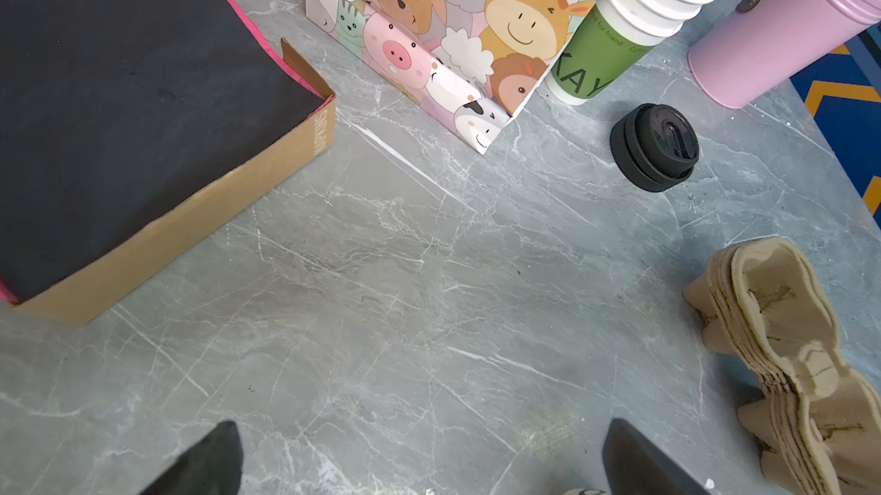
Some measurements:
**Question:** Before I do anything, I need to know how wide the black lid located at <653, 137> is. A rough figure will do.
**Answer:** 9 centimeters

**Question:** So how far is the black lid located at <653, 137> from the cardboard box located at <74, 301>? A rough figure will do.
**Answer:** 48 centimeters

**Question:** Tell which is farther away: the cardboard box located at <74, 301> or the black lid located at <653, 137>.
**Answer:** the black lid

